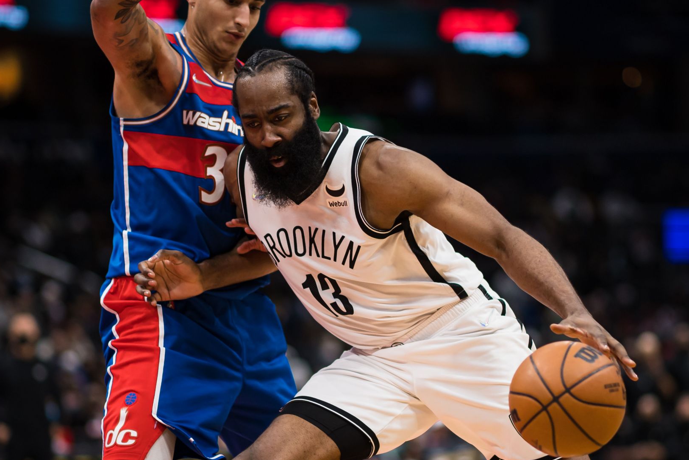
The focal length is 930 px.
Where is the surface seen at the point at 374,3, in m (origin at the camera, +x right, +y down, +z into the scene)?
(0.67, -5.09, 20.97)

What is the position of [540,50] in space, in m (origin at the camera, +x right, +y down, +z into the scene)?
(4.73, -4.32, 22.42)

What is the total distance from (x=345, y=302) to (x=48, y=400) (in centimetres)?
594

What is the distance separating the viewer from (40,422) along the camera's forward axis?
349 inches

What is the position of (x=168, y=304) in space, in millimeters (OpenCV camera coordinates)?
(-776, 327, 4136)

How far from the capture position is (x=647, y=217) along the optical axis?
20.6m

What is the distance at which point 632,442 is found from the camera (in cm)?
1113

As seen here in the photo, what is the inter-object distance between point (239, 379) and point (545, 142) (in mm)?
19227

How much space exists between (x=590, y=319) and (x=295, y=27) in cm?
1704

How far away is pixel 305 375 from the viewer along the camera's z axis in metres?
12.1

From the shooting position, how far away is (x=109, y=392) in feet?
13.1

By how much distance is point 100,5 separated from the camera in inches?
153

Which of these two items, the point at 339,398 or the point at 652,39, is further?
the point at 652,39

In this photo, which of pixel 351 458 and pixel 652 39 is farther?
pixel 652 39

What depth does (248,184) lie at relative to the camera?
4.15 m

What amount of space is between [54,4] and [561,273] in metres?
15.8

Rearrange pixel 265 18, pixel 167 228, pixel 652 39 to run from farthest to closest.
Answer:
pixel 652 39 → pixel 265 18 → pixel 167 228

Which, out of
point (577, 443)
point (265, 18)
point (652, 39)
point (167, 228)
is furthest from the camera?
point (652, 39)

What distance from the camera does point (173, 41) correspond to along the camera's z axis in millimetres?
4360

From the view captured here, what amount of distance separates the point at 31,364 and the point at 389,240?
20.2 feet

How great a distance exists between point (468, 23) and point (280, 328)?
17883mm

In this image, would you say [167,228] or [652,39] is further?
[652,39]

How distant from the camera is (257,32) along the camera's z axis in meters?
19.4
